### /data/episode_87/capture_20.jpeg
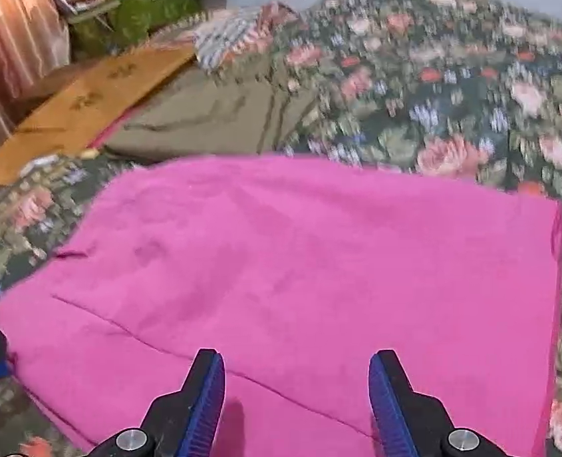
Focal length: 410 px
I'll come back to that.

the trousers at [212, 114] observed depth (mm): 421
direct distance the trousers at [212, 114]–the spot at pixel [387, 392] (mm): 377
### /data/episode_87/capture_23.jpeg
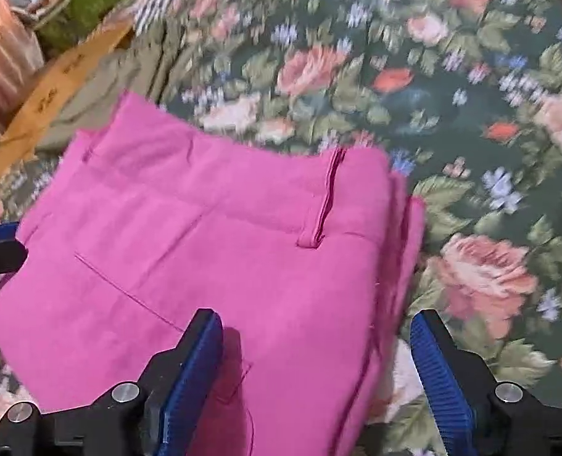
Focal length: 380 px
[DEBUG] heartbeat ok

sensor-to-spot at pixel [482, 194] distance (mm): 184
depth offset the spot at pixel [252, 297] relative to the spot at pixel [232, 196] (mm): -30
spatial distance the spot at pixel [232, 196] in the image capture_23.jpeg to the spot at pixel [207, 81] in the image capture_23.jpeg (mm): 233
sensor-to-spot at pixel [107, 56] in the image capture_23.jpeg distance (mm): 493
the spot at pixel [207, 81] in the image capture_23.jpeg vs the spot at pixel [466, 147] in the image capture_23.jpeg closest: spot at pixel [466, 147] in the image capture_23.jpeg
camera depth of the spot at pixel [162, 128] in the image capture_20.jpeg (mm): 421
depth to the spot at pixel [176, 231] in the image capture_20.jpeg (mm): 227
